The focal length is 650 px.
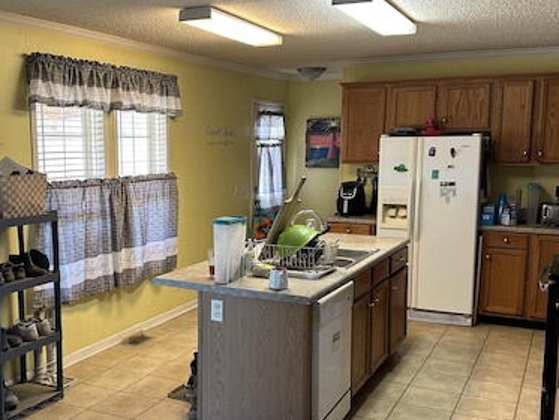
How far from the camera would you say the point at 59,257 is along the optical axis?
4.10 meters

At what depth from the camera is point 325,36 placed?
504 cm

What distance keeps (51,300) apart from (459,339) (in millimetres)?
3252

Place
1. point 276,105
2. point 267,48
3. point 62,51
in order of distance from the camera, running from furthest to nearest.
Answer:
point 276,105 > point 267,48 > point 62,51

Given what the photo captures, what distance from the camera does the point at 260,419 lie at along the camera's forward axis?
3.19 m

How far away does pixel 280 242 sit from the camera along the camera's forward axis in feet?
12.1

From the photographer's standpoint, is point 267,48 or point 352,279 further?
point 267,48

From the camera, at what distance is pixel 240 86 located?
6.72 metres

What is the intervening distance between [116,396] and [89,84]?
214 cm

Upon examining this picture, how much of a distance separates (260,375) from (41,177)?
1742mm

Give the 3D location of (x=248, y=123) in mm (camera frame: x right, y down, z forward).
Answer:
(-344, -914, 6916)

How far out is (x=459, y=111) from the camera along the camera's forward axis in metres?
6.04

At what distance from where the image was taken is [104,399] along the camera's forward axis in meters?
3.89

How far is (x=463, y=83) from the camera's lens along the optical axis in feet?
19.7

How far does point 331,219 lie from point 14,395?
3524 millimetres

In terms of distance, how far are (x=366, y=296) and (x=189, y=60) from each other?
116 inches

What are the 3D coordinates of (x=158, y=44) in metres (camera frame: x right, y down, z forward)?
(-0.97, -1.32, 5.14)

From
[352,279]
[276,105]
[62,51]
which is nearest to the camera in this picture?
[352,279]

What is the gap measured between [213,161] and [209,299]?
3.23 meters

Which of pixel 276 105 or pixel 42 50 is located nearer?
pixel 42 50

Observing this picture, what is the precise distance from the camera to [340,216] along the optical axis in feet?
21.2

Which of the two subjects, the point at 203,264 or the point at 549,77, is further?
the point at 549,77

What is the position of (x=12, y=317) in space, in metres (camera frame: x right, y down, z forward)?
(-1.71, 0.69, 3.96)
